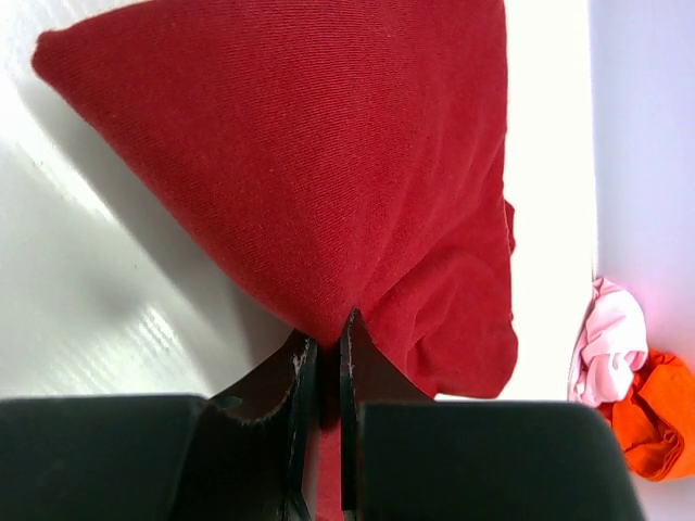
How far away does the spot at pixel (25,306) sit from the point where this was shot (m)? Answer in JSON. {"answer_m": 0.13}
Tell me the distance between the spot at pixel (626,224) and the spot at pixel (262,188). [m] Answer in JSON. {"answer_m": 0.48}
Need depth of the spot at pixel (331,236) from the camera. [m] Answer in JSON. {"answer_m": 0.12}
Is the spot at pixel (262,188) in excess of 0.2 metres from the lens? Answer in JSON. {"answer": false}
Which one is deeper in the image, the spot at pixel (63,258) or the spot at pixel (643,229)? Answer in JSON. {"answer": "spot at pixel (643,229)"}
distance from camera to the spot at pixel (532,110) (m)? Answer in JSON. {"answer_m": 0.32}
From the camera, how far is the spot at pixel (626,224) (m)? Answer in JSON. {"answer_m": 0.47}
